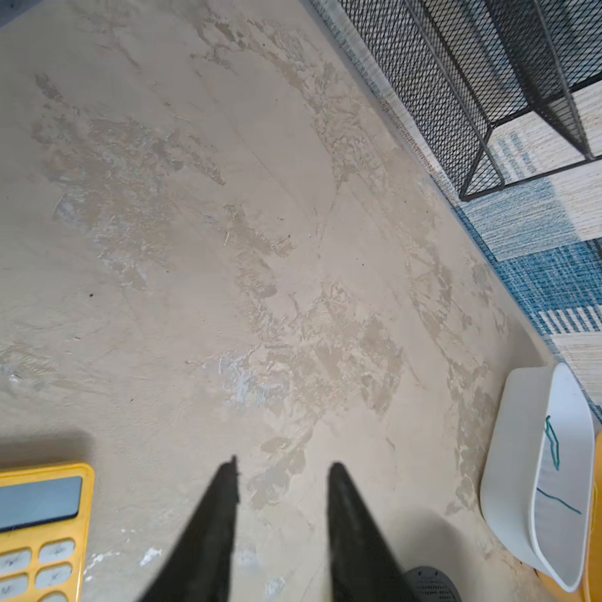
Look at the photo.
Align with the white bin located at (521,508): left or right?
right
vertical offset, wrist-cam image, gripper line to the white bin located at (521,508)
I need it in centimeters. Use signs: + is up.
-28.8
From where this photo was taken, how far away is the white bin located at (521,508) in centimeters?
38.0
